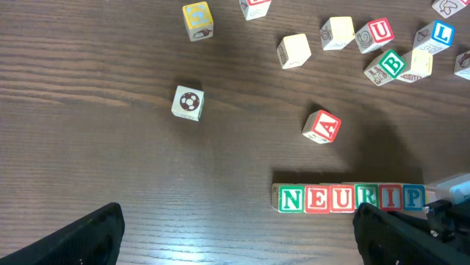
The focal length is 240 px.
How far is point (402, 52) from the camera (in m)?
0.340
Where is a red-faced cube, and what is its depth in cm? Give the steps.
Location: (320, 129)
Opposite edges: (315, 141), (328, 113)
Size in pixels = sqrt((328 - 315)**2 + (141 - 113)**2) = 31 px
Physical size ~ 3.7 cm
Distance from the camera = focal length * physical size / size in pixels = 240 * 3.7 / 31 = 28.6 cm
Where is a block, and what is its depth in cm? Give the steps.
Location: (336, 30)
Opposite edges: (334, 17), (339, 48)
Size in pixels = sqrt((339 - 334)**2 + (48 - 17)**2) = 31 px
Physical size ~ 4.1 cm
Distance from the camera = focal length * physical size / size in pixels = 240 * 4.1 / 31 = 31.7 cm
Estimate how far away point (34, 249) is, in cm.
6.3
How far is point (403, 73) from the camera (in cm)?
31.5
